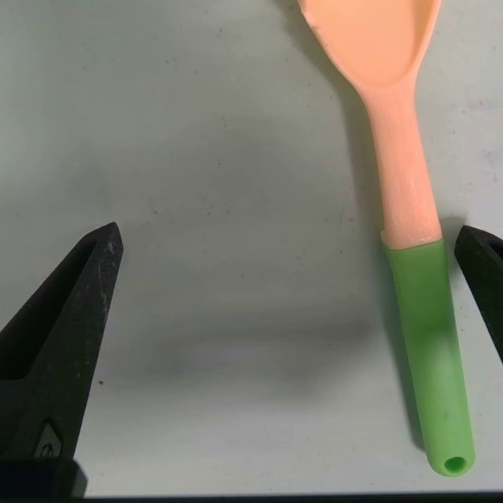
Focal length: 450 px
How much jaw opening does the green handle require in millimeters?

14 mm

